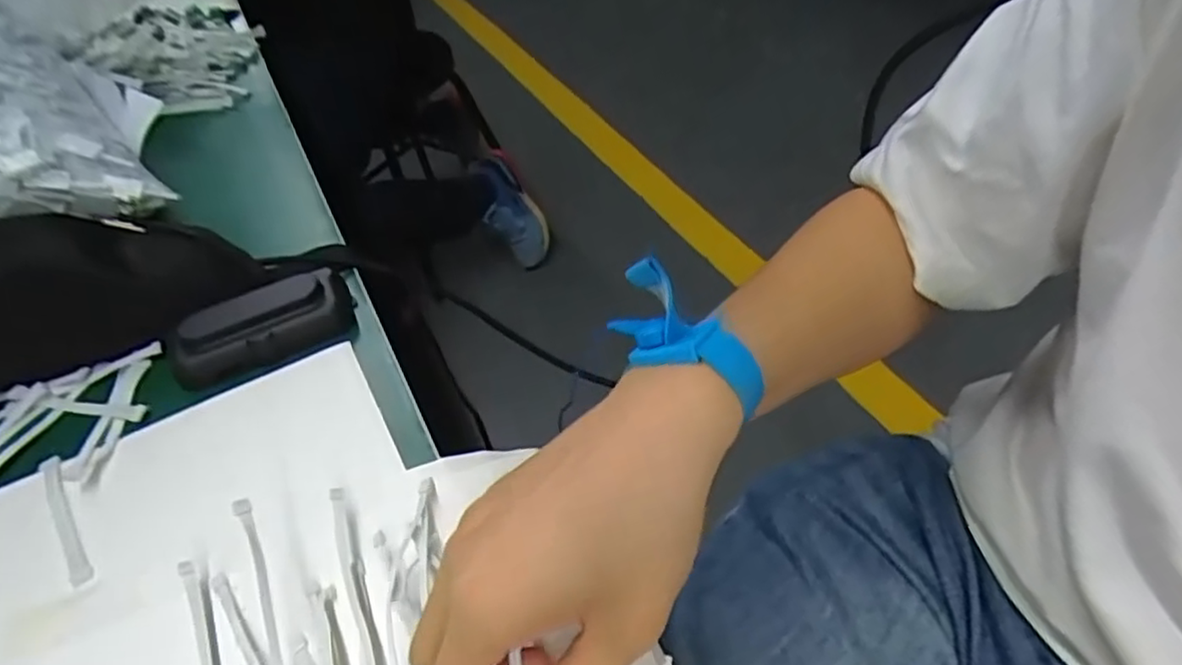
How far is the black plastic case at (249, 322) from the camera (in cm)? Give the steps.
Edge pixels: (169, 359), (350, 294)
True size: about 11.7 cm
Apparent size = sqrt((350 - 169)^2 + (359 - 294)^2) = 192 px
Focal length: about 670 px
Distance = focal length * true size / apparent size = 670 * 11.7 / 192 = 40.8 cm
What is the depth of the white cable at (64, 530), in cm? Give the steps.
Edge pixels: (49, 459), (84, 584)
True size: about 6.7 cm
Apparent size = sqrt((84 - 49)^2 + (584 - 459)^2) = 130 px
Distance = focal length * true size / apparent size = 670 * 6.7 / 130 = 34.5 cm
